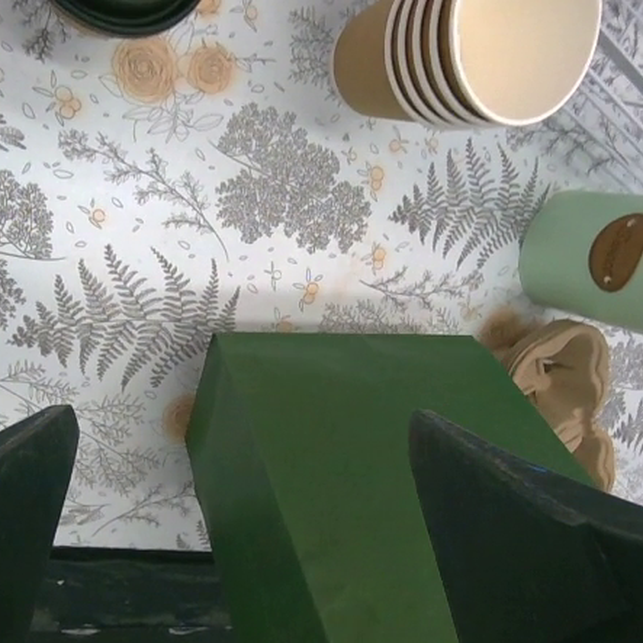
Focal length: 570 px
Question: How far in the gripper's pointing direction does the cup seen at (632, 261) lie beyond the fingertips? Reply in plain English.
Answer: The approach depth from the fingertips to the cup seen at (632, 261) is about 8.8 inches.

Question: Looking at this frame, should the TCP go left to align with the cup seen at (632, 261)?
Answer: No

